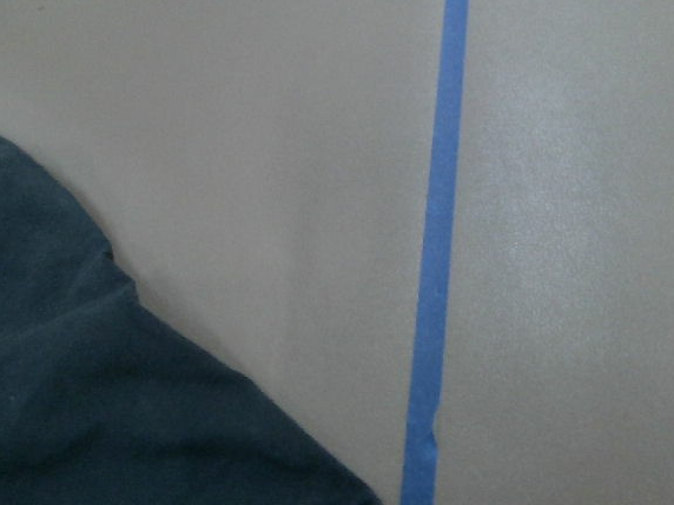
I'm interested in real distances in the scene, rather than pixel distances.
The direct distance between the spot at pixel <101, 390> and the spot at pixel <392, 201> works out to 121mm.
Of the two, the spot at pixel <613, 493> and the spot at pixel <101, 390>, the farther is the spot at pixel <101, 390>.
As far as I can tell, the spot at pixel <392, 201> is 204mm from the camera.
From the viewpoint of this photo, the spot at pixel <73, 288> is 209mm away.
From where the picture was taken, the spot at pixel <508, 135> is about 207mm away.
